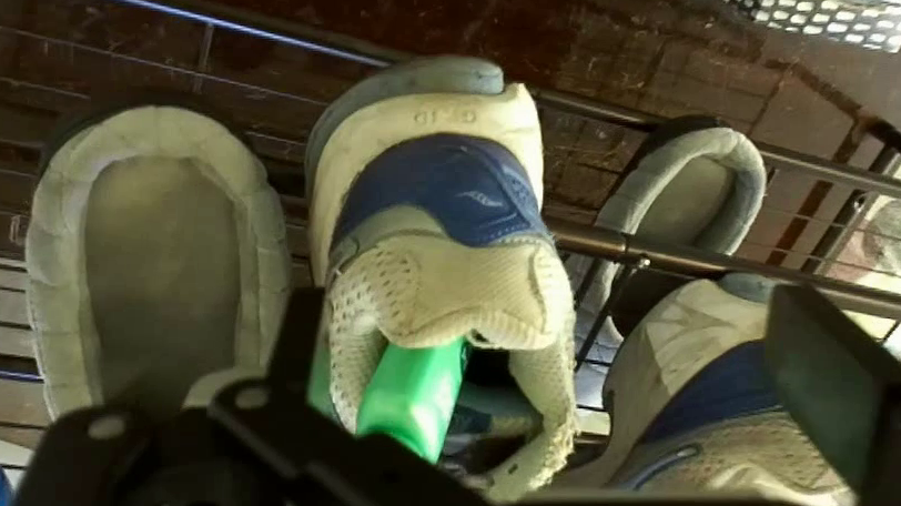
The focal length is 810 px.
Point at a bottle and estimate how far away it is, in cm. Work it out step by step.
Location: (414, 396)
Endpoints: (372, 377), (456, 404)
Size in pixels = √((456 - 372)² + (404 - 377)²) = 88 px
Real size ≈ 2.8 cm
Distance = focal length · real size / size in pixels = 810 · 2.8 / 88 = 25.8 cm
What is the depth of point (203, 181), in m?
0.275
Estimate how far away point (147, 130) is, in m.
0.257
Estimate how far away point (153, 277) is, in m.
0.294
